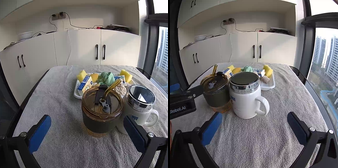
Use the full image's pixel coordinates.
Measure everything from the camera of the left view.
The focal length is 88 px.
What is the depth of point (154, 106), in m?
0.281
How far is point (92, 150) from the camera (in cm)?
17.8
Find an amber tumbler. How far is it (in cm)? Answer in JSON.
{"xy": [101, 112], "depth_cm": 15.3}
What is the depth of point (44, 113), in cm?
27.4
